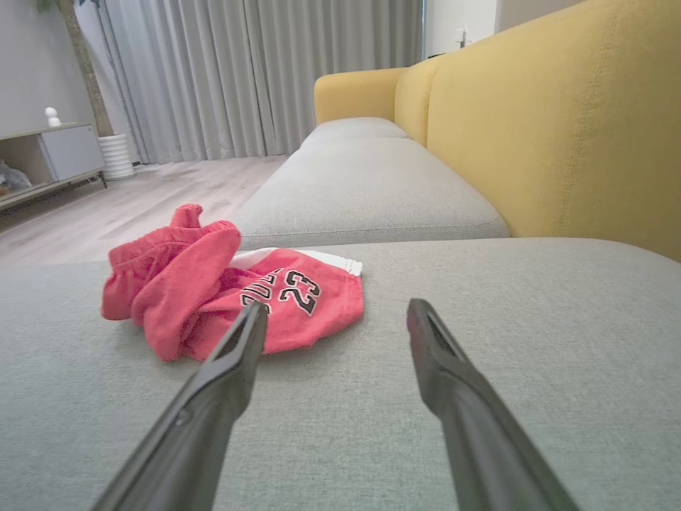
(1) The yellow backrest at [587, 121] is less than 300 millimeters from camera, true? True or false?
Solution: False.
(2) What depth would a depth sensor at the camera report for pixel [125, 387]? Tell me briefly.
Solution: Estimated at 236 millimeters.
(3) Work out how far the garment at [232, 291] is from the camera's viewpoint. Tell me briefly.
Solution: Close to 270 millimeters.
